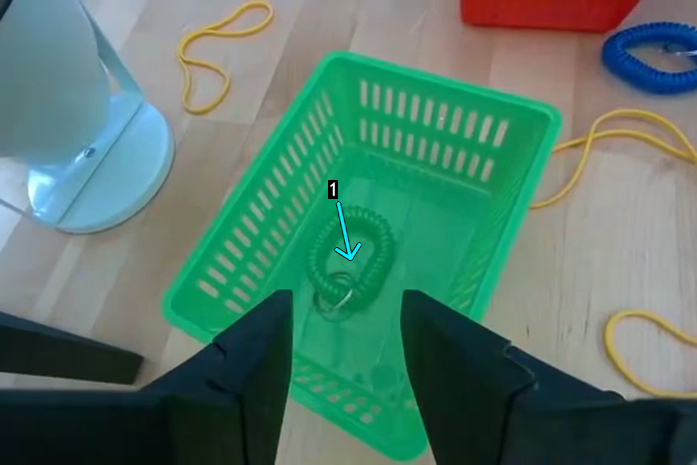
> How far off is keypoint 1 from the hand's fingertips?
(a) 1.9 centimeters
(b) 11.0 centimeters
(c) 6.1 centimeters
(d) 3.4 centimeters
(b) 11.0 centimeters
